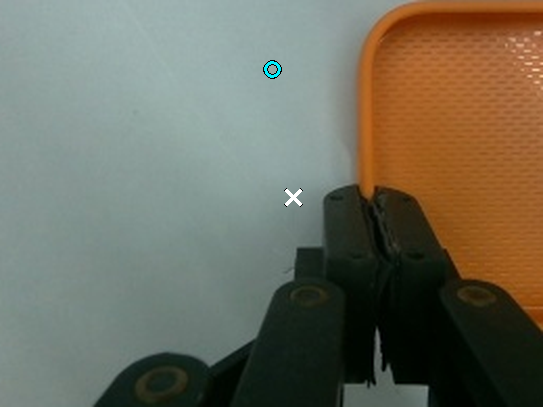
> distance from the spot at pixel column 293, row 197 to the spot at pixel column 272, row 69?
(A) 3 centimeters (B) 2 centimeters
A
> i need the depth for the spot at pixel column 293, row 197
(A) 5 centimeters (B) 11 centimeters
B
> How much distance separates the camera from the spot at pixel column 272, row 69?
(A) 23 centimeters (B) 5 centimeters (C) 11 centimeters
C
